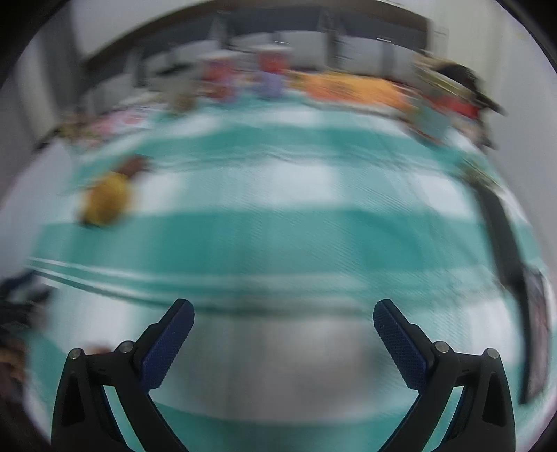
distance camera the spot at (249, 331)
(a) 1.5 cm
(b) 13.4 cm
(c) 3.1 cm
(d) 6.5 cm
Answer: b
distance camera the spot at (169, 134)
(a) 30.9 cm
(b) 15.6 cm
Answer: a
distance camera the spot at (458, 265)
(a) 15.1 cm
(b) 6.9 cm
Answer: a
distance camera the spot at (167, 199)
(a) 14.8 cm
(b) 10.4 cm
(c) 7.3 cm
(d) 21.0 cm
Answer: d
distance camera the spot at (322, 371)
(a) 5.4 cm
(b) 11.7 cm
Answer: b
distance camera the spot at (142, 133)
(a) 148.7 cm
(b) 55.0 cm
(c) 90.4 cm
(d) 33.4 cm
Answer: d
